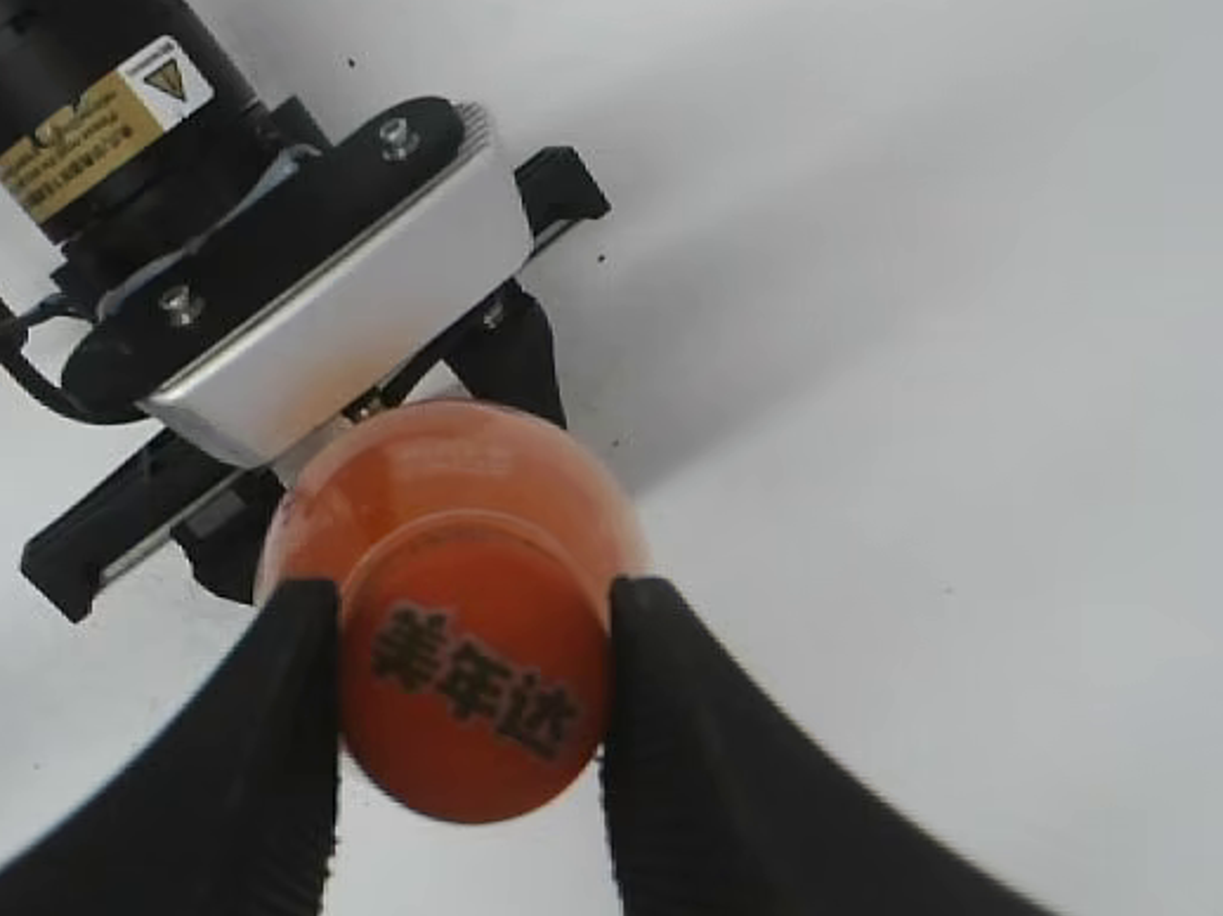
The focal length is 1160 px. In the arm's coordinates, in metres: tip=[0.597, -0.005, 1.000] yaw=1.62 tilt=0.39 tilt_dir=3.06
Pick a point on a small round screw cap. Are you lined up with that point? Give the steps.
Small round screw cap: pixel (473, 699)
Where the gripper would land: (478, 668)
Gap right in the image ≈ -0.001 m
Gap up in the image ≈ -0.001 m
Image right, in the arm's axes = (cos(yaw), sin(yaw)) = (cos(1.62), sin(1.62)) = (-0.049, 0.999)
Image up, in the arm's axes = (-sin(yaw), cos(yaw)) = (-0.999, -0.049)
Move = gap right × image right + gap up × image up = -0.001 × (-0.049, 0.999) + (-0.001) × (-0.999, -0.049) = (0.001, -0.001) m
Target = tip + move = (0.597, -0.005) + (0.001, -0.001) = (0.598, -0.006) m
Length of the move = √(0.001² + (-0.001)²) = 0.001 m
Lined up (within 0.02 m)? 0.001 < 0.02, so yes
